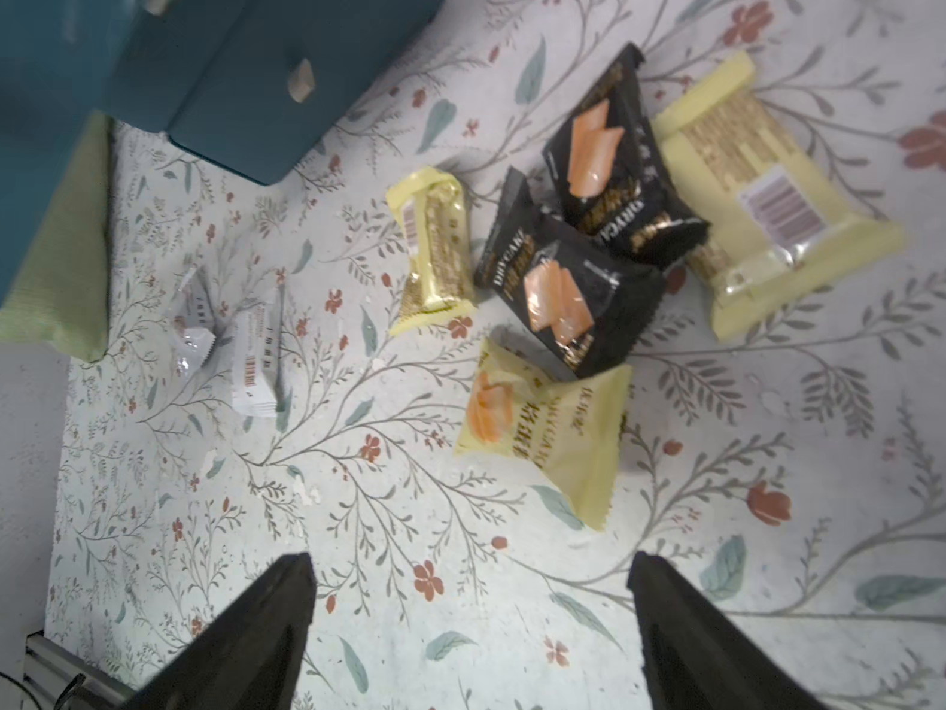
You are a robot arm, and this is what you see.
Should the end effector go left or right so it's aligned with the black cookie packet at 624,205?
Relative to my fingers, the black cookie packet at 624,205 is on my right.
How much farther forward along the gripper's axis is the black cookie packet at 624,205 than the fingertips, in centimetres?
The along-axis distance from the fingertips to the black cookie packet at 624,205 works out to 9.4 cm.
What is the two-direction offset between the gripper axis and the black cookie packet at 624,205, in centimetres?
The sideways and vertical offset from the gripper's axis to the black cookie packet at 624,205 is 5.6 cm to the right and 6.7 cm up.
